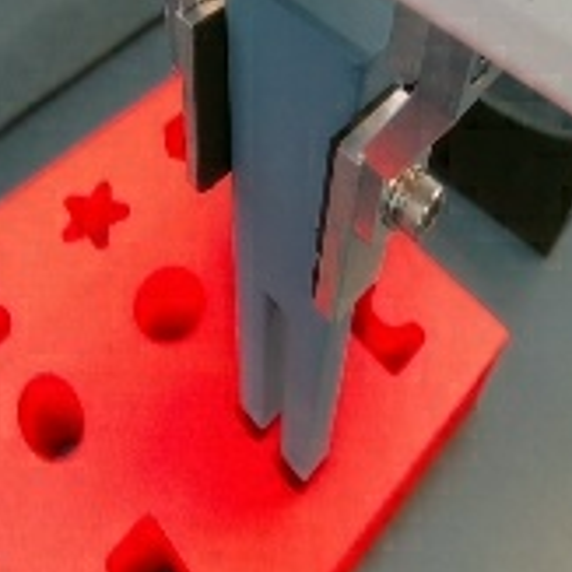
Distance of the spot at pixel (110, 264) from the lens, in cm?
27.9 cm.
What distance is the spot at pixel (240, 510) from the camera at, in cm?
22.2 cm.
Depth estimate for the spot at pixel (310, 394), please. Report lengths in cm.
18.9 cm.
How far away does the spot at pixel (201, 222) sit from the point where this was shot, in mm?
296 mm.
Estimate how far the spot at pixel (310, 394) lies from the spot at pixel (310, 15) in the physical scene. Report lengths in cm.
9.9 cm.
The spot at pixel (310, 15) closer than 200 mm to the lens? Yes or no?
Yes.
